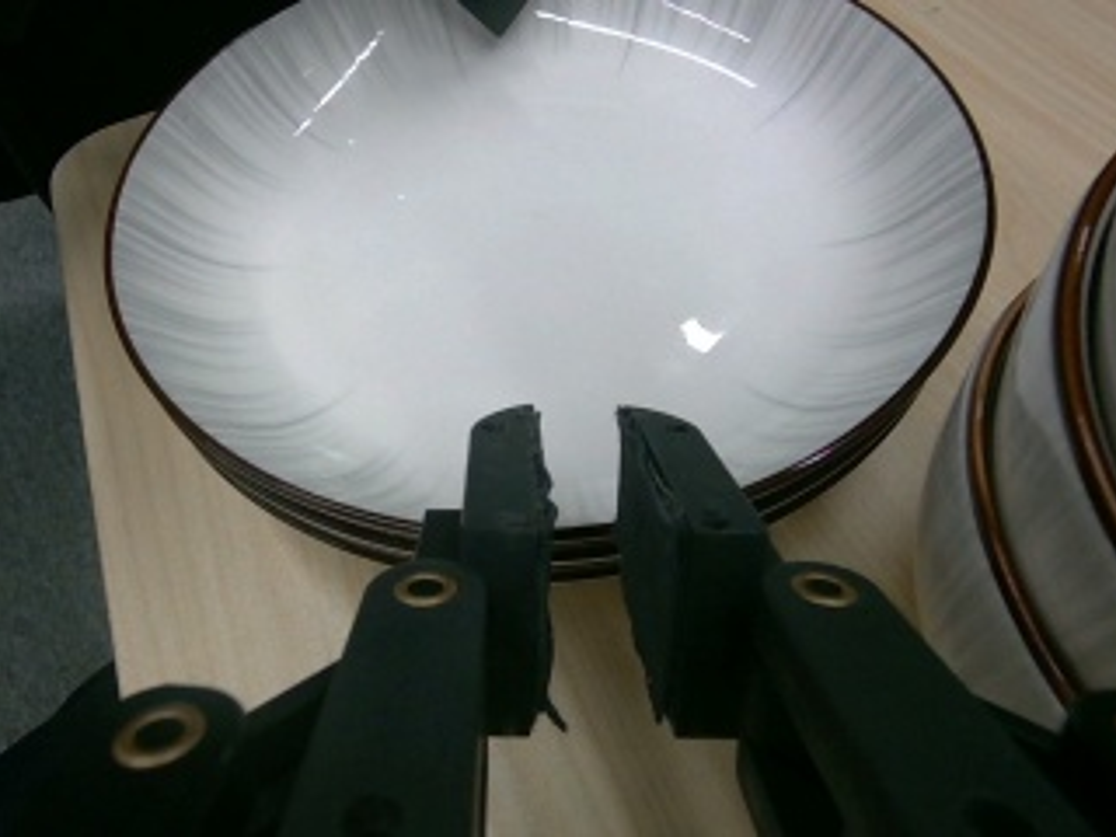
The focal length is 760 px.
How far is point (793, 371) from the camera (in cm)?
15.9
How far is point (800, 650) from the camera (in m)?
0.062
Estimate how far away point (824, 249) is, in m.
0.175
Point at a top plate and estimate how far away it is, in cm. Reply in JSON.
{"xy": [639, 204], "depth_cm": 19.7}
